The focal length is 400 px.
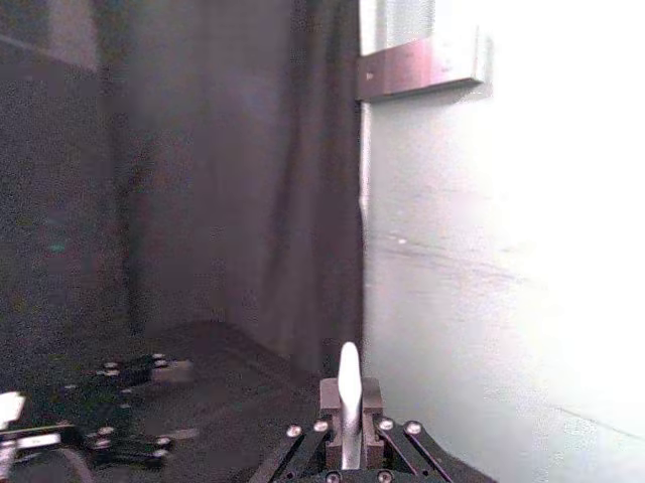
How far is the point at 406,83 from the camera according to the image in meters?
0.708

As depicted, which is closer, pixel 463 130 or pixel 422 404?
pixel 463 130

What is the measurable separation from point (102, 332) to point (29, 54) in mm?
442

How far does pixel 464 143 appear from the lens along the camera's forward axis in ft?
2.247

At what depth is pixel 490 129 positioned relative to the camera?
64.9 centimetres

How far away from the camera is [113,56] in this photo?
0.614 meters

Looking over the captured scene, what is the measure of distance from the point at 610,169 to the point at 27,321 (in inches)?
35.11

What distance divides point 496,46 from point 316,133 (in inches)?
13.48

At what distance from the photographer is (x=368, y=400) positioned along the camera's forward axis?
0.139 metres

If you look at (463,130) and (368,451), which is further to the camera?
(463,130)

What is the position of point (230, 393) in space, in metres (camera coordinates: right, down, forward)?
(-0.129, 0.215, 0.559)

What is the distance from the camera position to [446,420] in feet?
2.653

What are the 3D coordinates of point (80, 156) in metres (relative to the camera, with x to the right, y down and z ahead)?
(-0.378, -0.135, 0.616)

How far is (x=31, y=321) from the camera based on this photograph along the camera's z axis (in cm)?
62.3

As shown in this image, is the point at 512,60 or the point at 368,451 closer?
the point at 368,451

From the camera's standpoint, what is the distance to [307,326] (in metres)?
0.862

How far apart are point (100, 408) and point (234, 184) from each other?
0.497 meters

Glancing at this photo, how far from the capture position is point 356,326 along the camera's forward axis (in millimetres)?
914

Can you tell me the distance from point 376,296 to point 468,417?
301 millimetres

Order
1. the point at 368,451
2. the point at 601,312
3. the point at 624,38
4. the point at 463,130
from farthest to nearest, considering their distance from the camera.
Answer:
the point at 463,130, the point at 601,312, the point at 624,38, the point at 368,451

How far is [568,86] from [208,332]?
0.697 metres

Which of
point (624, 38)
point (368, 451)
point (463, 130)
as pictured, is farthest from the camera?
point (463, 130)

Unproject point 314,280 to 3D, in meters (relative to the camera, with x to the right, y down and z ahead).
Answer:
(-0.015, 0.081, 0.848)
